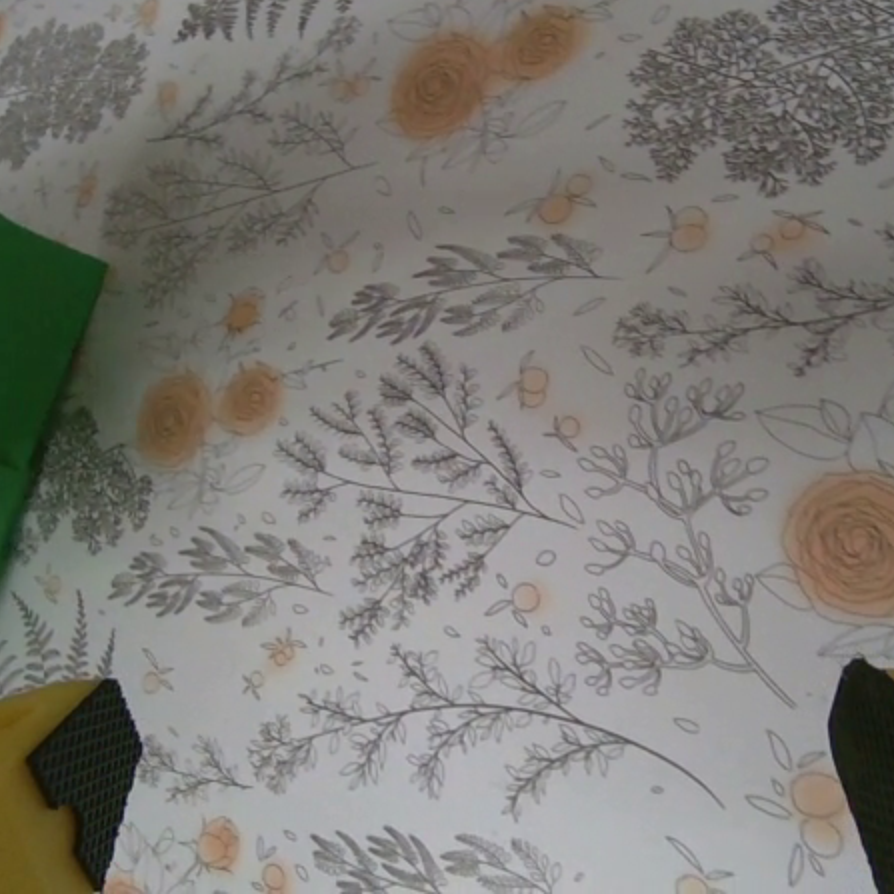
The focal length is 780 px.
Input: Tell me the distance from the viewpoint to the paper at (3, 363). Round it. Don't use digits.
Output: Thirty-six centimetres.
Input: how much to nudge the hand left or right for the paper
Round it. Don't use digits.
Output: Left by twenty-two centimetres.
